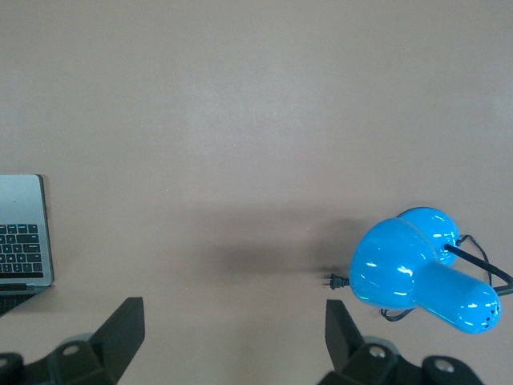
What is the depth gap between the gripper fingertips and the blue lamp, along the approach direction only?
Roughly 17.0 centimeters
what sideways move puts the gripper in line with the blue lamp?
17.1 centimeters to the right
